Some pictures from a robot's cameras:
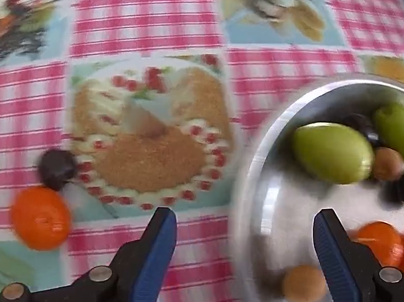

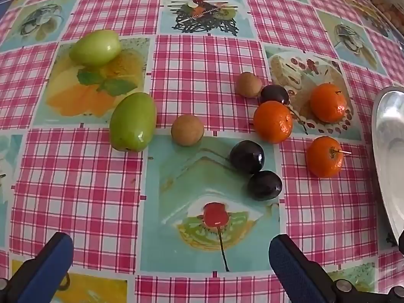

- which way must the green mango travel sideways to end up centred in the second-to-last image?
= left
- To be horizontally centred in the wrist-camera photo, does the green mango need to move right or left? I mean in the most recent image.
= right
